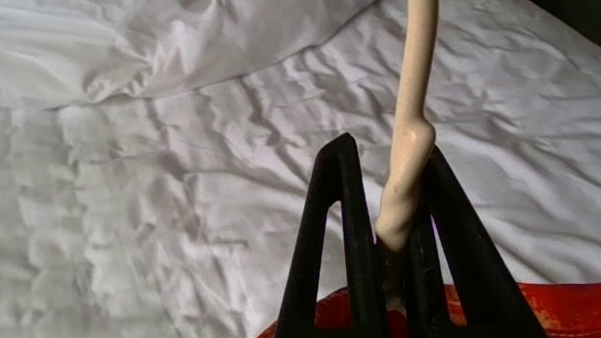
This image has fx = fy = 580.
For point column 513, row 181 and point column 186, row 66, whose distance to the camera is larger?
Point column 186, row 66.
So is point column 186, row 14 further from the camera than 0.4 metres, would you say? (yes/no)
Yes.
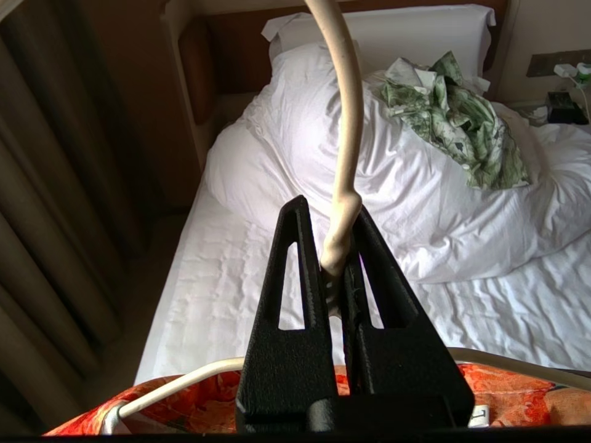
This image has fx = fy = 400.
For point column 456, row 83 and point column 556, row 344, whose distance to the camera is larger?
Point column 456, row 83.
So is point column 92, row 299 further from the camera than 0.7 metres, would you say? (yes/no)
Yes.
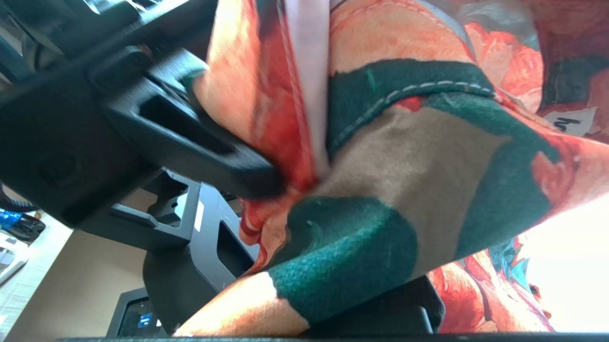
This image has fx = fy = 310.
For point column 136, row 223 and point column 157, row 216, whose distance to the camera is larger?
Point column 157, row 216.
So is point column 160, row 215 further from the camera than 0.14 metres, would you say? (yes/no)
Yes.
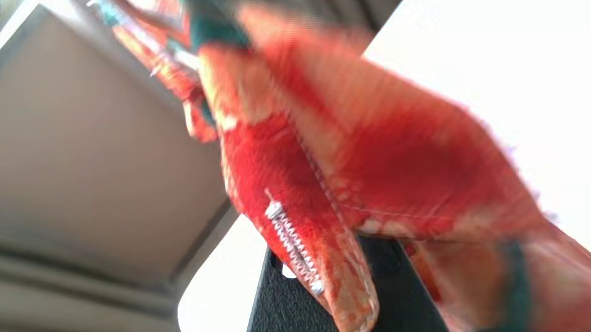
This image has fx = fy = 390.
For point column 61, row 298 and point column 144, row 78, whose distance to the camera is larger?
Point column 144, row 78.
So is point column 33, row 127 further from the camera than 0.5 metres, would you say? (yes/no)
Yes.
